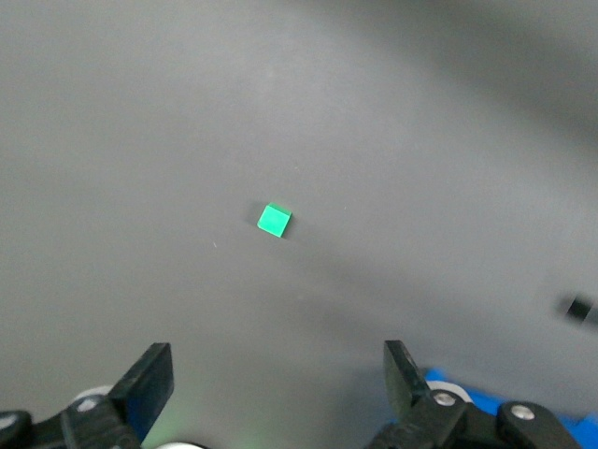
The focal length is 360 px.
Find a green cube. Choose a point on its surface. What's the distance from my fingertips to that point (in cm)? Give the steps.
Where the fingertips would meet: pixel (279, 365), depth ≈ 16.4 cm
Green cube: pixel (275, 219), depth ≈ 54.6 cm
Forward = object depth - fingertip depth = 54.6 - 16.4 = 38.2 cm
Right of the fingertips ≈ -3.0 cm
Down from the fingertips ≈ -7.6 cm
Straight-line distance = √(forward² + right² + down²) = √(38.2² + (-3.0)² + (-7.6)²) = 39.1 cm
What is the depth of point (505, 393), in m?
0.599
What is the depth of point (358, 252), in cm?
56.6
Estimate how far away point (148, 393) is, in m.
0.128
